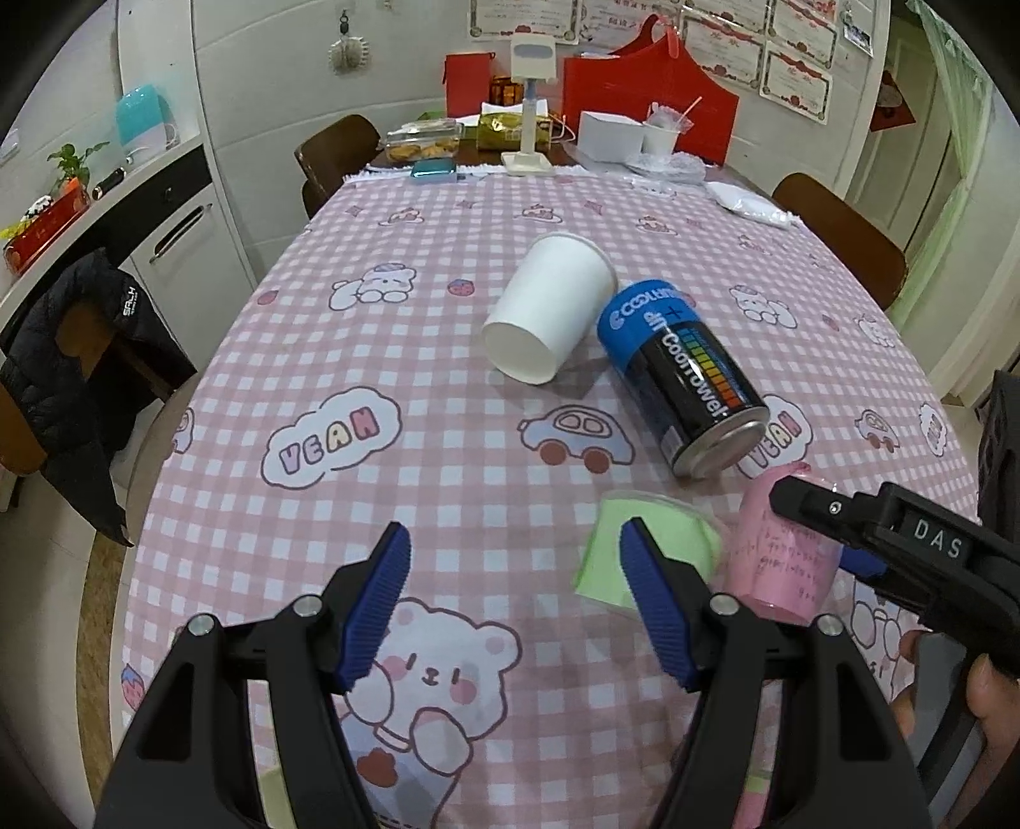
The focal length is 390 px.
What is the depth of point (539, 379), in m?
0.246
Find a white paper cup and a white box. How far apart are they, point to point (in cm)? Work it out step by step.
White paper cup: pixel (549, 307), depth ~ 22.2 cm
White box: pixel (609, 136), depth ~ 54.2 cm
Gap in the image plane ~ 47.1 cm
Depth gap = 54.2 - 22.2 = 32.0 cm
Total distance = sqrt(gap in the image plane**2 + depth gap**2) = sqrt(47.1**2 + 32.0**2) = 56.9 cm
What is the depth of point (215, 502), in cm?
19.3
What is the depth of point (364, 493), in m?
0.205
